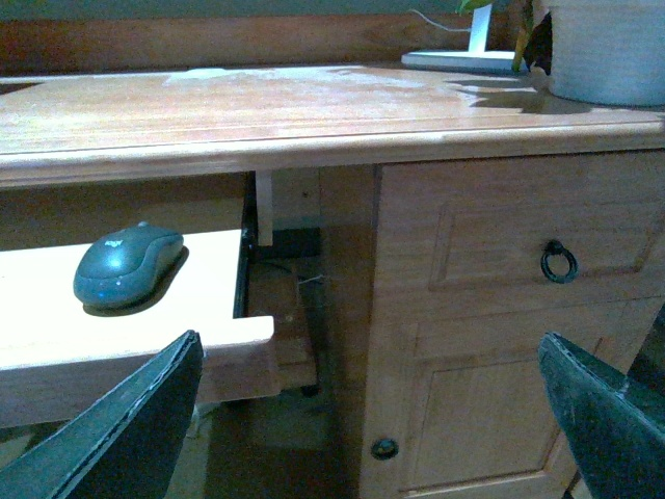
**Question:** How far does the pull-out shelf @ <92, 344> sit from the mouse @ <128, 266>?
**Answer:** 6.6 cm

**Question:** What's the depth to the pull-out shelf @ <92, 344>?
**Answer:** 21.9 cm

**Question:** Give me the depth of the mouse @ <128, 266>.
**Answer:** 27.1 cm

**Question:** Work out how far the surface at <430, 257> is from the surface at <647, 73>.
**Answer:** 28.6 cm

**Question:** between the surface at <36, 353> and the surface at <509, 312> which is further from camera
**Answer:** the surface at <509, 312>

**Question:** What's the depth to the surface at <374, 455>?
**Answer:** 62.3 cm

